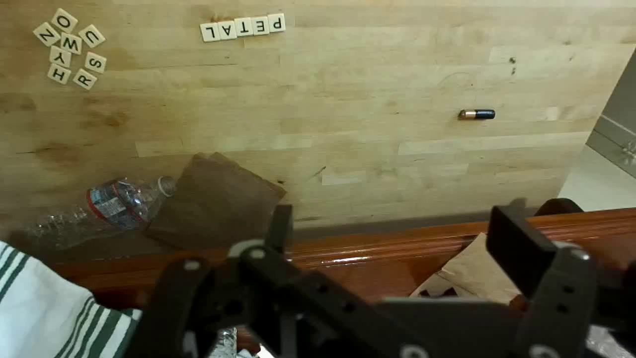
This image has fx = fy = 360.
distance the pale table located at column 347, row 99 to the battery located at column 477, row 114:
197 mm
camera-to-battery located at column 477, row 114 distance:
532 mm
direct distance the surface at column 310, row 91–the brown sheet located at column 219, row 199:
201 mm
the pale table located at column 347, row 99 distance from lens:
490 mm
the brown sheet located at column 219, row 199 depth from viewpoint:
524 mm
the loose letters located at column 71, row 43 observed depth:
392 mm
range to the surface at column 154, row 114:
456 mm
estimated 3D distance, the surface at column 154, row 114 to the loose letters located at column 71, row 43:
109 mm
